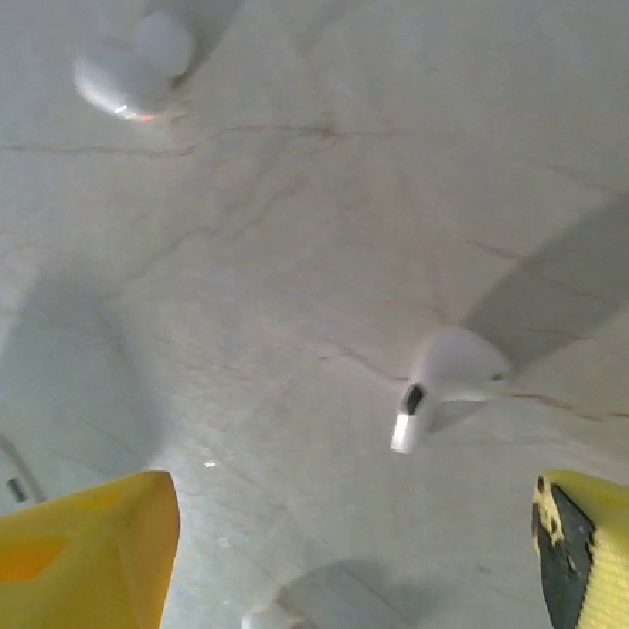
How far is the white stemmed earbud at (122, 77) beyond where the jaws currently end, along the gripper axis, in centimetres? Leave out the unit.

5.6

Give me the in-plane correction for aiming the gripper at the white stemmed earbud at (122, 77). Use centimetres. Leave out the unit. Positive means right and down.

-4.8, -6.1

